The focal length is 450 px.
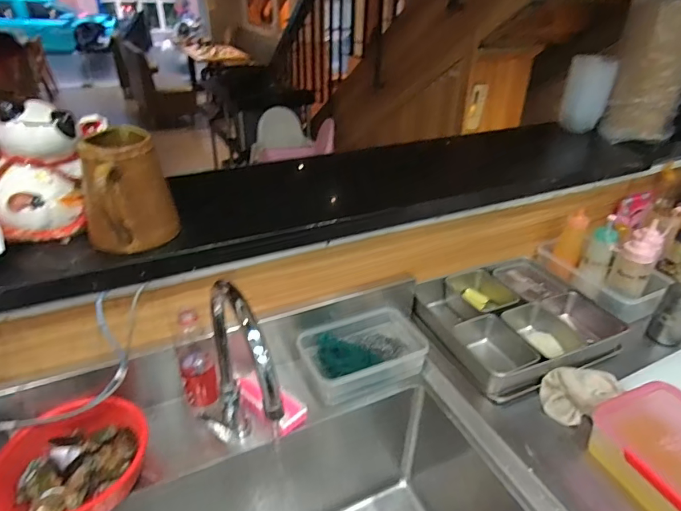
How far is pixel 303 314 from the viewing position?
3.042 feet

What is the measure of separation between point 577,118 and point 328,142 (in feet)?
3.65

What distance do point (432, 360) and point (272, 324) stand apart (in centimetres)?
31.9

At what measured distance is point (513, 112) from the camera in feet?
5.91

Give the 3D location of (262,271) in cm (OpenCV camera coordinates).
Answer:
(-13.4, 2.8, 77.3)

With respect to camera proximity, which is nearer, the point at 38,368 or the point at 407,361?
the point at 38,368

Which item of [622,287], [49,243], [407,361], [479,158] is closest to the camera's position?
[49,243]

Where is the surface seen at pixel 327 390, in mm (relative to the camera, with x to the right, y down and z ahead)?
(-22, 235, 776)

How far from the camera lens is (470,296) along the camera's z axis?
1.01 metres

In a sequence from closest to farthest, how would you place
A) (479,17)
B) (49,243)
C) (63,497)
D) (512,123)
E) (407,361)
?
(63,497)
(49,243)
(407,361)
(479,17)
(512,123)

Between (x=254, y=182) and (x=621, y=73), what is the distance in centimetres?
109.8

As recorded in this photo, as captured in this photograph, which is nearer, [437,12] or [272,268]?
[272,268]

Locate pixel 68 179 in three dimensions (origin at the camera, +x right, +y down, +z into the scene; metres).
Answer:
(-0.404, -0.113, 0.666)

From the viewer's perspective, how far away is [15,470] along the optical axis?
61.7cm

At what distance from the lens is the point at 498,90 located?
1.71 metres

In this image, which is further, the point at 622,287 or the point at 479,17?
the point at 479,17

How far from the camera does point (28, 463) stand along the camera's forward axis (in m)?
0.64

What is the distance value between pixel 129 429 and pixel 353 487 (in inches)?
18.78

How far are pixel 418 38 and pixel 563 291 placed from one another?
1.32 m

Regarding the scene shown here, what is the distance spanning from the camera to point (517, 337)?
84.4 centimetres

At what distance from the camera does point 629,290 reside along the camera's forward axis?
0.94m

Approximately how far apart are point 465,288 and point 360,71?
1.65 metres

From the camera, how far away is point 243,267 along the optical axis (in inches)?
29.35
